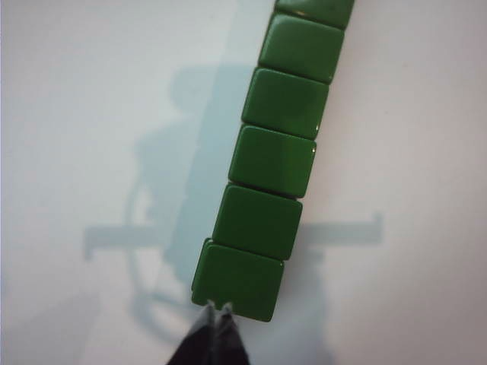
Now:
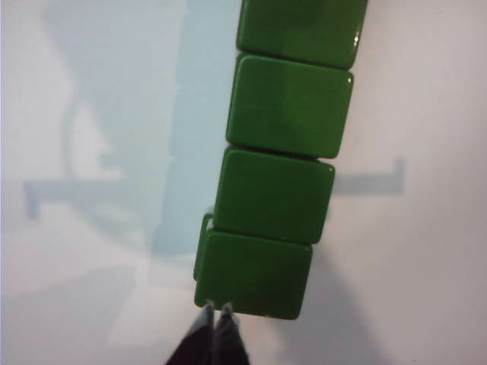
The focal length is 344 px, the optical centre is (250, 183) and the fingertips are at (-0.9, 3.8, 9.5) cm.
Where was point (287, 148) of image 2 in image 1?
[270, 187]
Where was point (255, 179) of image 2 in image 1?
[246, 207]
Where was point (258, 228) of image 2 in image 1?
[245, 244]
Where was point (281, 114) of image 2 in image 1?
[268, 164]
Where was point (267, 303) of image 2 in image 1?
[248, 306]
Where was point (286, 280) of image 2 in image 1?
[263, 287]
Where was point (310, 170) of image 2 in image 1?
[286, 204]
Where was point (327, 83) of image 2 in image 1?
[299, 146]
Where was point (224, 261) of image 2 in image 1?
[218, 268]
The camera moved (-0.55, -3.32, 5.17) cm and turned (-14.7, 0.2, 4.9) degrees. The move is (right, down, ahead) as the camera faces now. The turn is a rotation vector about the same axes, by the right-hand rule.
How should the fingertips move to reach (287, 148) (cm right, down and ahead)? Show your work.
Match in image 1: (270, 187)
Lens distortion: small
Without the rotation = (270, 187) rotated by (14.7, -0.2, -4.9) degrees = (266, 95)
Shift in y = 95 - 148 = -53 px
Pixels from centre = 95 - 183 = -88 px
Depth = (focal length · move down - pixels from centre · move ahead) / shift = (344 · (-3.32) - (-88) · 5.17) / (-53) = (-1142.08 - (-454.96)) / (-53) = -687.12 / (-53) = 13.0 cm
Right of the camera = (x - centre x) · depth / focal length = (287 - 250) · 13.0 / 344 = 1.4 cm
Down from the camera = (y - centre y) · depth / focal length = (148 - 183) · 13.0 / 344 = -1.3 cm
From the fingertips = (right, down, depth) - fingertips = (1.4, -1.3, 13.0) - (-0.9, 3.8, 9.5) = (2.3, -5.1, 3.5) cm
Between the fingers? no
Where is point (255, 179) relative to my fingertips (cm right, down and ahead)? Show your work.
Match in image 1: (246, 207)
Lens distortion: small
Without the rotation = (246, 207) rotated by (14.7, -0.2, -4.9) degrees = (243, 118)
Shift in y = 118 - 179 = -61 px
Pixels from centre = 118 - 183 = -65 px
Depth = (focal length · move down - pixels from centre · move ahead) / shift = (344 · (-3.32) - (-65) · 5.17) / (-61) = (-1142.08 - (-336.05)) / (-61) = -806.03 / (-61) = 13.2 cm
Right of the camera = (x - centre x) · depth / focal length = (255 - 250) · 13.2 / 344 = 0.2 cm
Down from the camera = (y - centre y) · depth / focal length = (179 - 183) · 13.2 / 344 = -0.2 cm
From the fingertips = (right, down, depth) - fingertips = (0.2, -0.2, 13.2) - (-0.9, 3.8, 9.5) = (1.1, -4.0, 3.7) cm
Between the fingers? no
